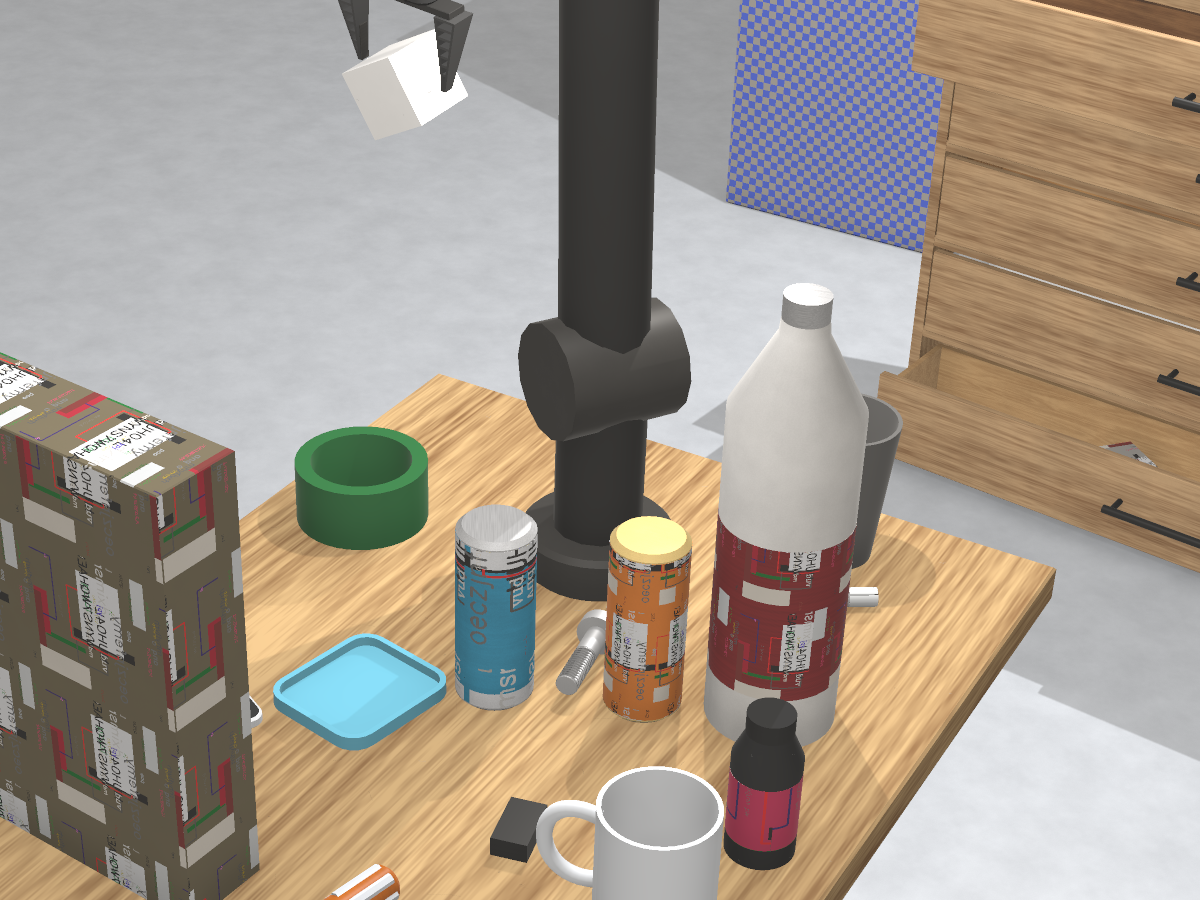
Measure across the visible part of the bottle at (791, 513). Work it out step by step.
Actual size ≈ 8.6 cm
Opposite edges: (718, 508), (856, 518)
Size in the image = √((856 − 718)² + (518 − 508)²) = 138 px
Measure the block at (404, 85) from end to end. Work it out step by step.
Actual size ≈ 7.2 cm
Opposite edges: (359, 108), (439, 68)
Size in the image = √((439 − 359)² + (108 − 68)²) = 89 px
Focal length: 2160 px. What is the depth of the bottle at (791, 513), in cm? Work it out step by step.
Depth = focal length × actual size ÷ size in the image = 2160 × 8.6 ÷ 138 = 134.6 cm
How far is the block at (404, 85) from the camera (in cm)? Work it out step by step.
Depth = focal length × actual size ÷ size in the image = 2160 × 7.2 ÷ 89 = 174.7 cm
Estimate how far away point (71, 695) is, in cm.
122.4
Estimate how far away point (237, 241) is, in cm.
345.8
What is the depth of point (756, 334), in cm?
324.6
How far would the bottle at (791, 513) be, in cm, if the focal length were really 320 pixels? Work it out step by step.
Depth = focal length × actual size ÷ size in the image = 320 × 8.6 ÷ 138 = 19.9 cm
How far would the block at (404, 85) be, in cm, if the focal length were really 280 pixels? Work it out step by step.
Depth = focal length × actual size ÷ size in the image = 280 × 7.2 ÷ 89 = 22.7 cm
